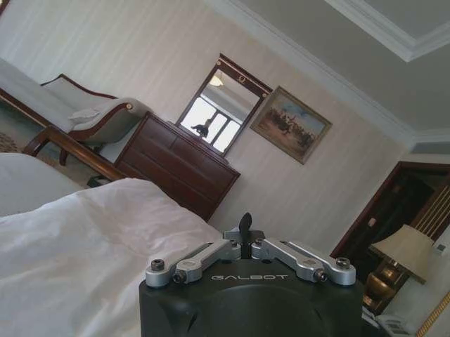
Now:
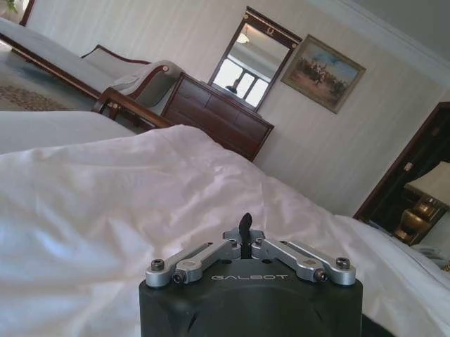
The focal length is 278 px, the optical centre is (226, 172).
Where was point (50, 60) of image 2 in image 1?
[0, 84]
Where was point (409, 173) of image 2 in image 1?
[373, 229]
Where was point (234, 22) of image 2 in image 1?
[206, 67]
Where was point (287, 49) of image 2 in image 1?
[258, 98]
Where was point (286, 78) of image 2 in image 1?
[255, 126]
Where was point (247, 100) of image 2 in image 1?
[215, 144]
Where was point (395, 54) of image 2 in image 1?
[359, 112]
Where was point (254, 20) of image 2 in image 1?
[227, 67]
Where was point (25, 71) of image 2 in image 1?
out of view
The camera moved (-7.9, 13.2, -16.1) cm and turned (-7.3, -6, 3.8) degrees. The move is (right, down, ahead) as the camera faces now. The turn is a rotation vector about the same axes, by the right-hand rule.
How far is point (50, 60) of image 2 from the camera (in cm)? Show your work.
Same point in image 1: (0, 84)
Lens distortion: small
Corrected for the turn = (0, 84) rotated by (7.3, 6, -3.8) degrees = (30, 66)
Parallax in x = 30 - 50 = -20 px
Pixels from centre = 30 - 226 = -196 px
Depth = (focal length · move right - pixels from centre · move ahead) / parallax = (278 · (-7.9) - (-196) · (-16.1)) / (-20) = (-2196.2 - 3155.6) / (-20) = -5351.8 / (-20) = 267.6 cm
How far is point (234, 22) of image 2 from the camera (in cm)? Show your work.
Same point in image 1: (206, 67)
Lens distortion: small
Corrected for the turn = (206, 67) rotated by (7.3, 6, -3.8) degrees = (226, 25)
Parallax in x = 226 - 234 = -8 px, too small to triangulate
Depth ≈ 321.4 cm
